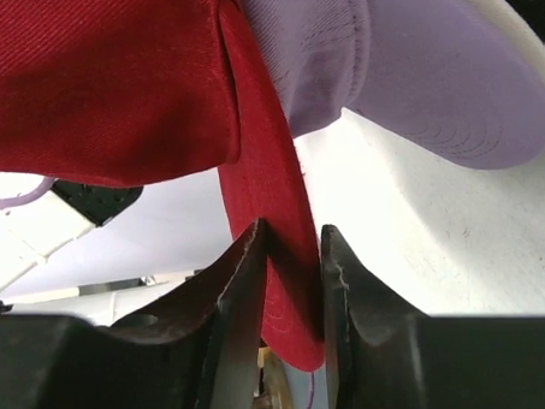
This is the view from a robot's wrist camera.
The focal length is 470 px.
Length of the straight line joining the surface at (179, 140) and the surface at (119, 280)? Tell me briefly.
Somewhere around 80.1 cm.

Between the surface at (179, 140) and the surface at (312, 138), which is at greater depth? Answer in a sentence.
I'd go with the surface at (312, 138).

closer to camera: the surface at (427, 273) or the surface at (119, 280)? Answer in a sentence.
The surface at (427, 273) is the nearer one.

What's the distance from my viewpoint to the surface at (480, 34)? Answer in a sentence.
I'd estimate 11.2 cm.

